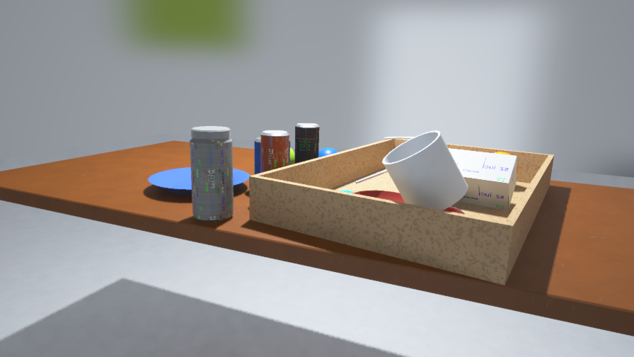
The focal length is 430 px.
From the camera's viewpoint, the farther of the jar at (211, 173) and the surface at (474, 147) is the surface at (474, 147).
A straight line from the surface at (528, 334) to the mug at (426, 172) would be 1374 millimetres long.
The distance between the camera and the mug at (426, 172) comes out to 572 millimetres.
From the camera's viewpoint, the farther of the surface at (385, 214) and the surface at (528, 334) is the surface at (528, 334).
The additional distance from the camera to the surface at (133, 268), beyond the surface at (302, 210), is 1418 millimetres.
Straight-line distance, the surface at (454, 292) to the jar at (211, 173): 395 millimetres.
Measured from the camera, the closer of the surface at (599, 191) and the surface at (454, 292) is the surface at (454, 292).
